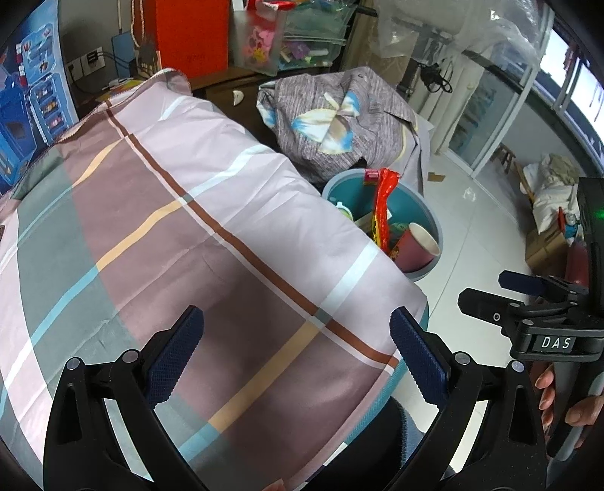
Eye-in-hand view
Q1. what is distance of point column 412, row 126 to the camera
Tell me briefly.
A1. The camera is 486 mm from point column 412, row 126.

Q2. So how far away from us is point column 447, row 322 in this picture? Tell me briefly.
A2. I'd say 730 mm.

Q3. Range to point column 302, row 424? Tell me briefly.
A3. Estimated at 149 mm.

Q4. Could you check if point column 155, row 173 is closer to the camera than 100 mm?
A4. nope

Q5. Depth of point column 284, row 202 from the viewer? Tell me briefly.
A5. I'd say 254 mm.

